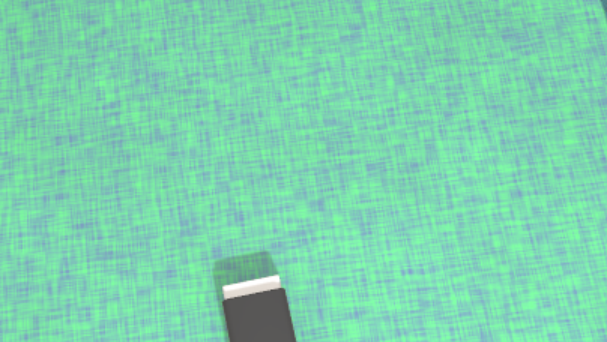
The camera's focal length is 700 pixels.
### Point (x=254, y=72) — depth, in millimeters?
It's about 399 mm away.

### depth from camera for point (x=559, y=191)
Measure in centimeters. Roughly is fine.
Close to 39 cm.

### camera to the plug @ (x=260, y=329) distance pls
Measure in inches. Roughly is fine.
Approximately 14 in.

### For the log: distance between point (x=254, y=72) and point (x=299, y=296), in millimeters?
Somewhere around 129 mm.

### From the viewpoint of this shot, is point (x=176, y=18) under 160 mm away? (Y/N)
N.

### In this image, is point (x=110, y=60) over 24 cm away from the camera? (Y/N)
Y.

